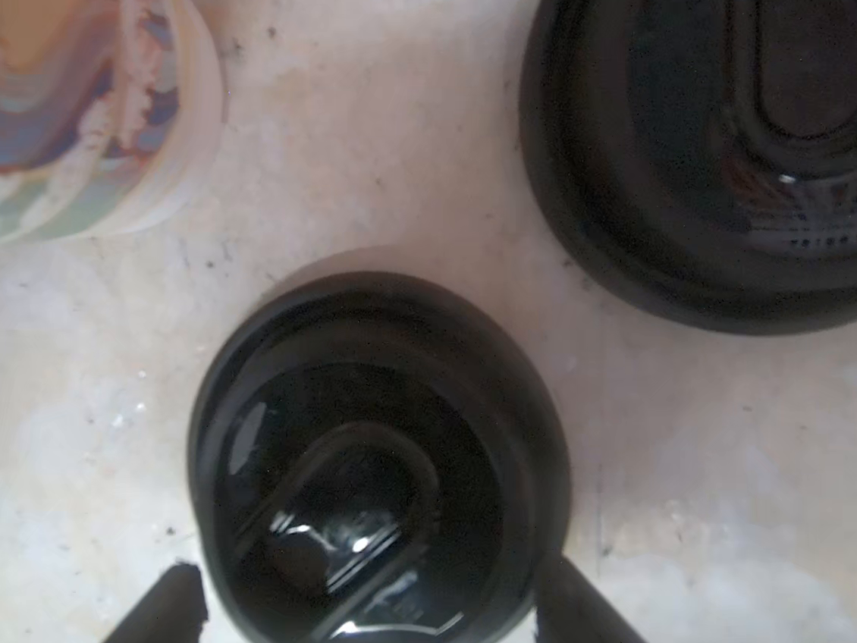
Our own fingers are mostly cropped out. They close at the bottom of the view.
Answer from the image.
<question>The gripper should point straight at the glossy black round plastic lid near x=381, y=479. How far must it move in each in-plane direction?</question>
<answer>3 millimetres to the right / 13 millimetres up</answer>
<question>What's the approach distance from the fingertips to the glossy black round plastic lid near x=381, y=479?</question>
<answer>18 millimetres</answer>
